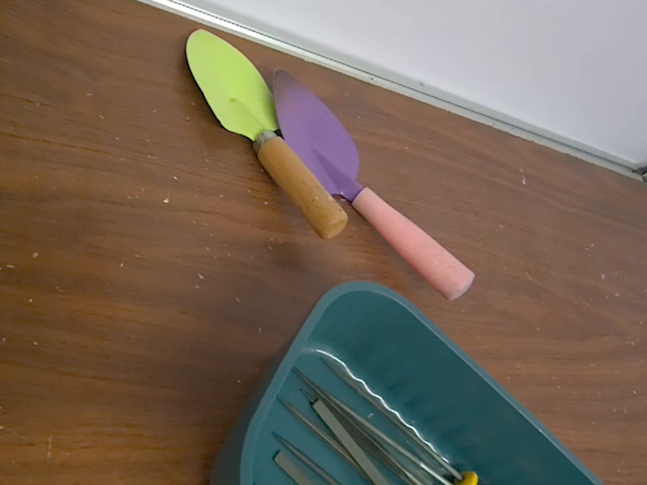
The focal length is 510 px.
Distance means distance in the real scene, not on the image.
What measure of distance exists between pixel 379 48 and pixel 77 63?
301 millimetres

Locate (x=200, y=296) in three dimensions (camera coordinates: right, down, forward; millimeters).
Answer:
(-77, 32, 307)

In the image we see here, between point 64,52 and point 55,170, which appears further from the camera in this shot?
point 64,52

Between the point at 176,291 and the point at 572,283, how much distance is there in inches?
16.81

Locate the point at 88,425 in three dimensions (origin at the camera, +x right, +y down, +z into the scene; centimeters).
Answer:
(-11.9, 8.7, 23.5)

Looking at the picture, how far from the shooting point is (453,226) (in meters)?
0.50

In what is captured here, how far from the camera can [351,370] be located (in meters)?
0.34

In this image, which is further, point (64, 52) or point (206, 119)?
point (206, 119)

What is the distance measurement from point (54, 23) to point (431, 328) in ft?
1.02

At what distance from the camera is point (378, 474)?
31.6cm

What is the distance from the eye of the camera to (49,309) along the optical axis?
9.76 inches

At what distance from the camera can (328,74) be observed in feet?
1.60

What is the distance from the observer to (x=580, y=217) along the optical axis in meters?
0.65

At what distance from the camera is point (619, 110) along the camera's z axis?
0.69 metres

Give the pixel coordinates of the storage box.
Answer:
(471,408)

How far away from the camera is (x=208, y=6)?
1.425 ft

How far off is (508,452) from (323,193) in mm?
194
